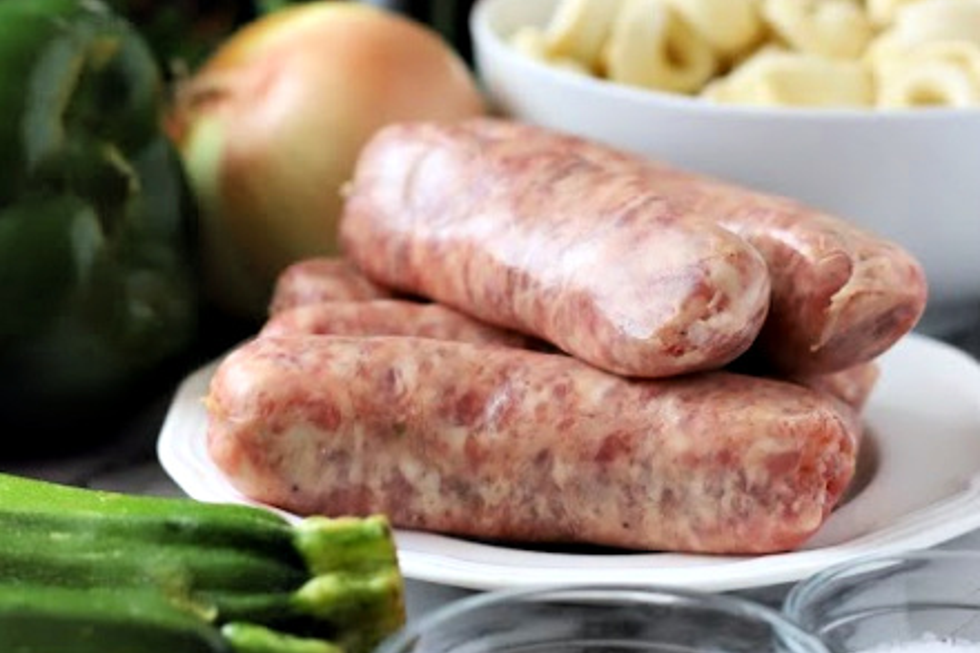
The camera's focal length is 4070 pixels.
Which of the yellow onion at (299, 130) and the pink ground sausage meat at (524, 446) is the camera farther from? Answer: the yellow onion
Distance from the pink ground sausage meat at (524, 446) to the yellow onion at (299, 130)? In centimetres, please. Answer: 14.0cm
Estimate how far the point at (731, 56) lies from the point at (79, 241) in the physical scene. In centimetres, please. Answer: 16.0cm
the point at (223, 203) or the point at (615, 324) nearer to camera Answer: the point at (615, 324)
How far away does the point at (731, 56) sit from the point where this was shot? In centimetres, please. Answer: 85.5cm
How far away does the point at (79, 241) sit from the point where this was shot? In centimetres, please. Answer: 77.3cm
How far is the point at (223, 203) to the point at (615, 324)? In centimetres, please. Answer: 14.9cm
